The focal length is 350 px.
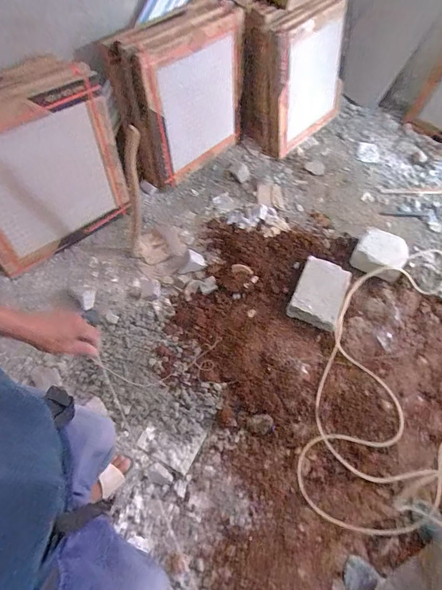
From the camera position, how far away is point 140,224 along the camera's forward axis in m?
1.70

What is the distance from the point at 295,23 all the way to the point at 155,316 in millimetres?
1444

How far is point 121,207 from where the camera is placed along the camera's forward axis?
166.9cm

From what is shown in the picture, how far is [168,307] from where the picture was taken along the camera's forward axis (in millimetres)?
1517

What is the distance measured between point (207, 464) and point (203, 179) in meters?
1.41

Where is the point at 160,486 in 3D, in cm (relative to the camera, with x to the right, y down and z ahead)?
(-20.0, 63.8, 117.7)

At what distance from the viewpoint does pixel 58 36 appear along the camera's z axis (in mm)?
1204

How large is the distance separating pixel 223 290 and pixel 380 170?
130.6 cm

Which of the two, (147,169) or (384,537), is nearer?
(384,537)

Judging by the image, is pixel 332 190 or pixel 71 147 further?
pixel 332 190

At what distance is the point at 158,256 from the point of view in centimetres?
165.0

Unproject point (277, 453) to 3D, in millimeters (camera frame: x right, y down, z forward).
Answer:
(200, 559, 1244)

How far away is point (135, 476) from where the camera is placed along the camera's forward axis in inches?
46.27

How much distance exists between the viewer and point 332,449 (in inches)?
49.58

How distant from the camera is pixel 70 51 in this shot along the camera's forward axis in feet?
4.06

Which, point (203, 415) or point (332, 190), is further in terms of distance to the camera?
point (332, 190)

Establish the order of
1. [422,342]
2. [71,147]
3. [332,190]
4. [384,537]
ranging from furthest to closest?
[332,190] → [422,342] → [71,147] → [384,537]

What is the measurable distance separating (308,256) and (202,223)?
0.55 metres

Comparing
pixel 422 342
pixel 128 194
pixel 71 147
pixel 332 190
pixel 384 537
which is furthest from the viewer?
pixel 332 190

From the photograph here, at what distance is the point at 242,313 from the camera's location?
5.000 feet

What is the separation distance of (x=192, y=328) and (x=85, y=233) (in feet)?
2.19

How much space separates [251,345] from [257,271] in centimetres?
35.8

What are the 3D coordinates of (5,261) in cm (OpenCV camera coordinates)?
(-83.7, -12.8, 137.5)
